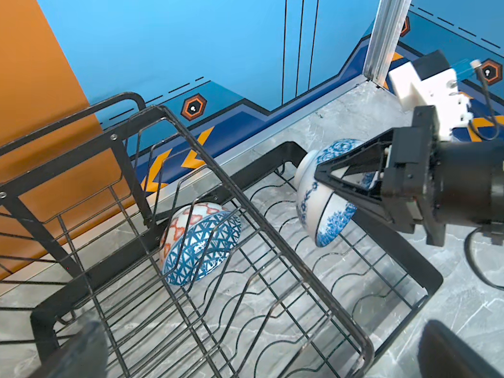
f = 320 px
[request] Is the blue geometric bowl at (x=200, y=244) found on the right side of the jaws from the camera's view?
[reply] nope
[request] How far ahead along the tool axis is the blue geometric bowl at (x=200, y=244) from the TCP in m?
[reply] That'd be 0.240 metres.
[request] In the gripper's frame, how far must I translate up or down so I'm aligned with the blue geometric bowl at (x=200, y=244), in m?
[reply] Shift 0.173 metres down.
